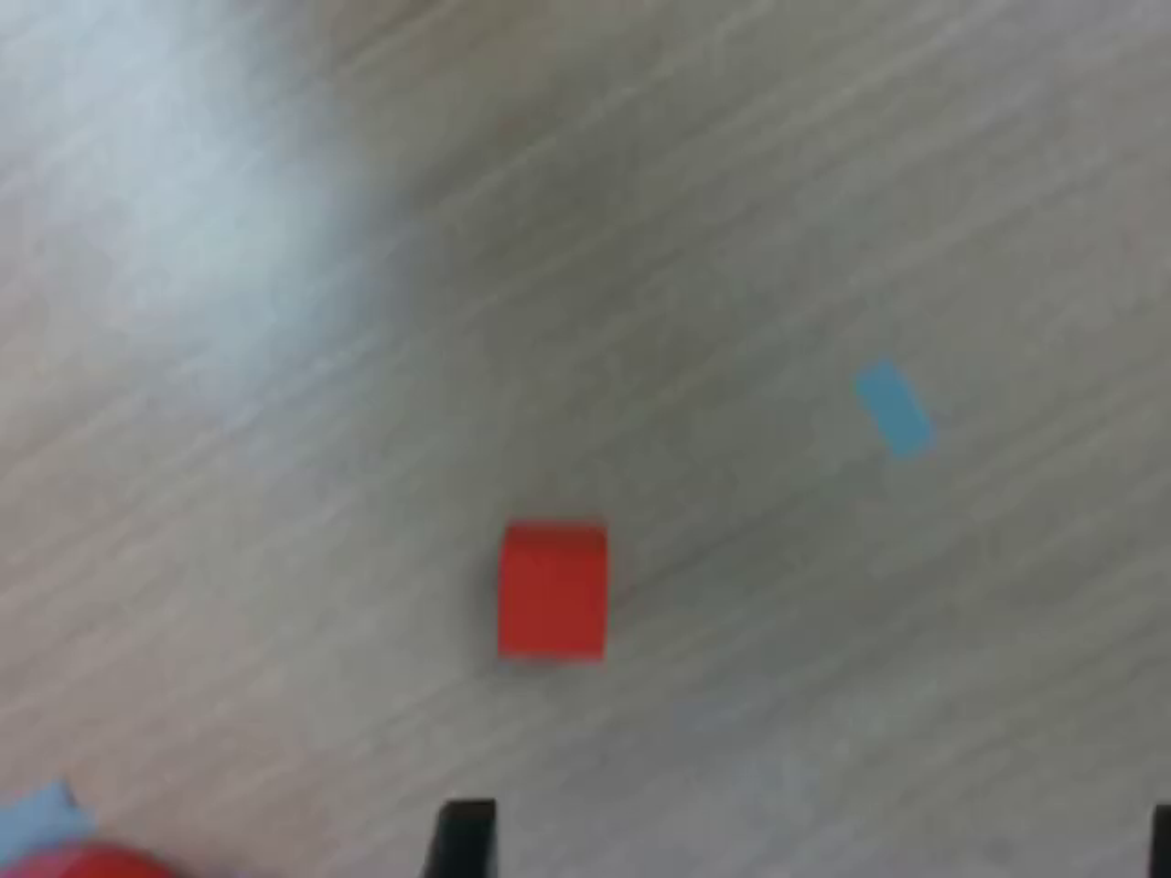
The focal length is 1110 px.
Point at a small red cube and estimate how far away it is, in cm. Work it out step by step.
Location: (555, 567)
Opposite edges: (552, 524), (552, 657)
Size in the image = 657 - 524 = 133 px
True size: about 3.4 cm
Distance = focal length * true size / size in the image = 1110 * 3.4 / 133 = 28.4 cm
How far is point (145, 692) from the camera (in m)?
0.296
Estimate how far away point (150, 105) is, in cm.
26.8
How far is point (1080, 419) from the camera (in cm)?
27.8
